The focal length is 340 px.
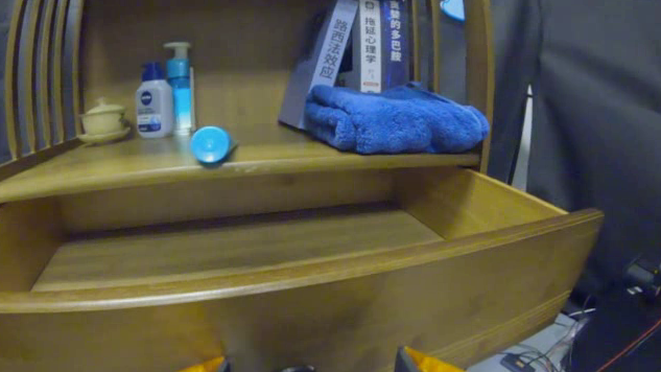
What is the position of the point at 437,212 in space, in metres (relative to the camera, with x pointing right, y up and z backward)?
(0.134, -0.036, -0.414)

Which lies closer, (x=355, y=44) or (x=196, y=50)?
(x=355, y=44)

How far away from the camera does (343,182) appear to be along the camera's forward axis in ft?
1.616

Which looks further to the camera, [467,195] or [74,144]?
[74,144]

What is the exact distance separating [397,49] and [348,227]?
314mm

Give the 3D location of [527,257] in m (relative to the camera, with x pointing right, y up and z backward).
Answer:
(0.116, -0.044, -0.172)

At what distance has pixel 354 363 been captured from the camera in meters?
0.146

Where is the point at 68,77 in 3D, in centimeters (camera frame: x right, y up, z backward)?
(-41.9, 22.4, -41.2)

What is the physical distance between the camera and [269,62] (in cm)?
58.9

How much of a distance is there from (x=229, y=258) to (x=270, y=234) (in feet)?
0.234

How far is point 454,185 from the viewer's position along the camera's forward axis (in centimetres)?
38.1

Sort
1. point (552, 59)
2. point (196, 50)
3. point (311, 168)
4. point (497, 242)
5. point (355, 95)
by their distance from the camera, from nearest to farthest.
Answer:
1. point (497, 242)
2. point (311, 168)
3. point (355, 95)
4. point (196, 50)
5. point (552, 59)

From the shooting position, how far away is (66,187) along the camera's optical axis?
225 mm

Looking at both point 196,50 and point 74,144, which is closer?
point 74,144

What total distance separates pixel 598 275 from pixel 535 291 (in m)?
1.094

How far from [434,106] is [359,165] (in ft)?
0.355

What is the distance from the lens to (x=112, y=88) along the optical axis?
499mm

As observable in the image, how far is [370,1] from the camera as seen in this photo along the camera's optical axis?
0.461 m

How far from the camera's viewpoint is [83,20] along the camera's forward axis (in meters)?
0.421

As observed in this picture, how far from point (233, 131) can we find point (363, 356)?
44.0cm

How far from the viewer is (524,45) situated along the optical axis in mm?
939

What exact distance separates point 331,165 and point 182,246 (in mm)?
206

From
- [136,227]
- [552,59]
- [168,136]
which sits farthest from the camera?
[552,59]
